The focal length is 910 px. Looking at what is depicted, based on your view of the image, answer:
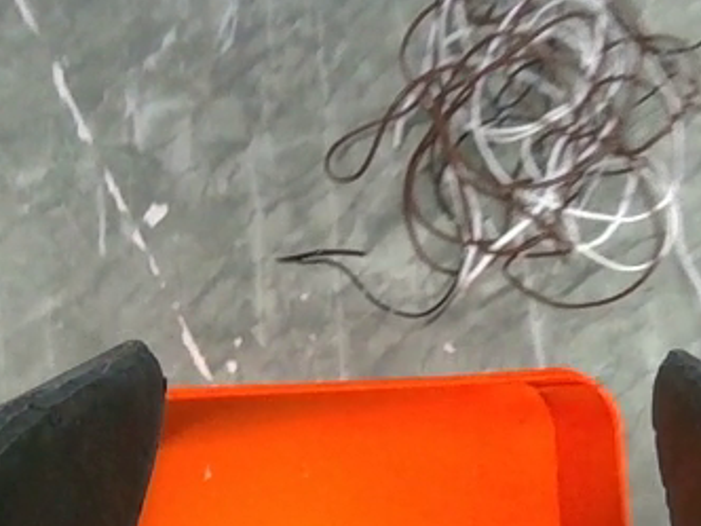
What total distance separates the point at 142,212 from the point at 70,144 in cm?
3.4

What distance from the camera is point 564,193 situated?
36.8cm

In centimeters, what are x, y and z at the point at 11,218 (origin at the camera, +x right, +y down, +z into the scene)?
(-11.4, -1.5, 32.1)

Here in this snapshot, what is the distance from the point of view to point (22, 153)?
1.066 ft

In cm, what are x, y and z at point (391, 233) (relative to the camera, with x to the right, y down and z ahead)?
(1.7, -1.1, 34.9)

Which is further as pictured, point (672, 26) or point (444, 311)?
point (672, 26)

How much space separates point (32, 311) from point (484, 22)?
205 millimetres

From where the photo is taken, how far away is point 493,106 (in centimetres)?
36.6

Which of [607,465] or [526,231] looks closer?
[607,465]

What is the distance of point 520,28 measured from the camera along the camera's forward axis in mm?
374

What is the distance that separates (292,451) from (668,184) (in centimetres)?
19.3

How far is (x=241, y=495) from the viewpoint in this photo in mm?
319

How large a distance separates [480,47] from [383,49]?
0.041m

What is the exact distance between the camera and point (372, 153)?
1.154 feet

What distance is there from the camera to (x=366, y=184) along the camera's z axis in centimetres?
35.0

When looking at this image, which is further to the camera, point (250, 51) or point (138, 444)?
point (250, 51)

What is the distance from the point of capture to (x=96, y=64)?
335mm

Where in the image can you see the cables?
[537, 123]
